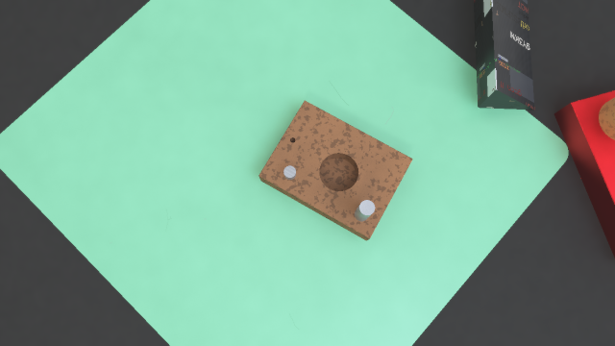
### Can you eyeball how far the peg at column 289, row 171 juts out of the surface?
0.7 cm

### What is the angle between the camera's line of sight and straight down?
13 degrees

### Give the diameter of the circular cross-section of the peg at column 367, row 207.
1.1 cm

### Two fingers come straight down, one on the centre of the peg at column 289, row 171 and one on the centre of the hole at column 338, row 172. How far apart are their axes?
3.8 cm

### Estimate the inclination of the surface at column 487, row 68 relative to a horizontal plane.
90 degrees

